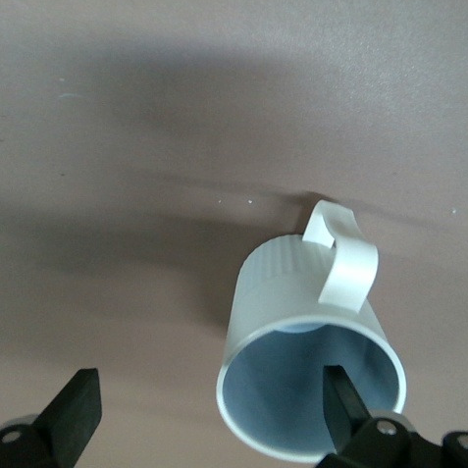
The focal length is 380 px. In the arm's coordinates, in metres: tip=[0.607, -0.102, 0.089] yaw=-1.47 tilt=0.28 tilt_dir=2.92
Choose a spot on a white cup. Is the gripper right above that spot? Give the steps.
White cup: at (304, 318)
Spot straight below the gripper: (223, 318)
Offset right in the picture ≈ 0.038 m
Offset up in the picture ≈ 0.027 m
Picture right, in the arm's axes = (cos(yaw), sin(yaw)) = (cos(-1.47), sin(-1.47)) = (0.101, -0.995)
Picture up, in the arm's axes = (-sin(yaw), cos(yaw)) = (0.995, 0.101)
Move = offset right × picture right + offset up × picture up = 0.038 × (0.101, -0.995) + 0.027 × (0.995, 0.101) = (0.031, -0.035) m
Target = tip + move = (0.607, -0.102) + (0.031, -0.035) = (0.638, -0.137) m
Length of the move = √(0.031² + (-0.035)²) = 0.047 m
Lined up (within 0.02 m)? 0.047 ≥ 0.02, so no
